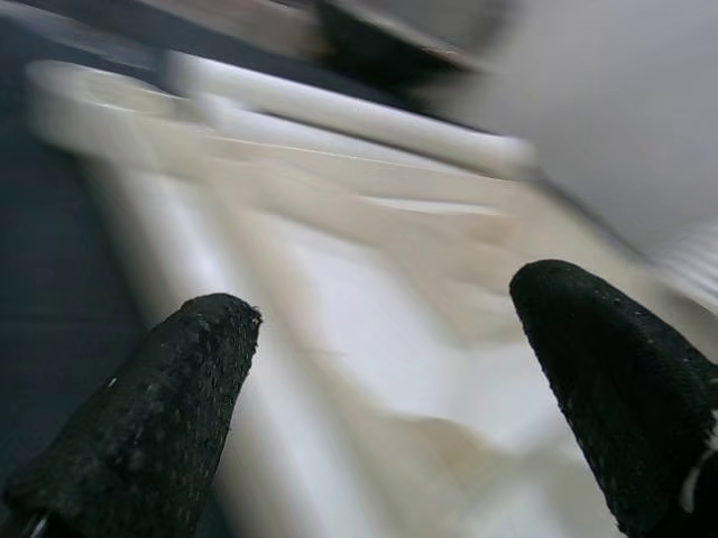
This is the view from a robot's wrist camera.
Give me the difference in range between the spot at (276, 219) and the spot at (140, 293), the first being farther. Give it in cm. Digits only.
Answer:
7.8
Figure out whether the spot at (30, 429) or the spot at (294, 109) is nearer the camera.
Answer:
spot at (30, 429)
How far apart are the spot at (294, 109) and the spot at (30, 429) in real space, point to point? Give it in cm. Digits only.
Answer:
28.3
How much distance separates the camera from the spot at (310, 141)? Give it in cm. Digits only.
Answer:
34.3
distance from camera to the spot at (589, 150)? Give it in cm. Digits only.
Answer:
79.4
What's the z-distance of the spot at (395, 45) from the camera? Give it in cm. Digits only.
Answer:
86.2
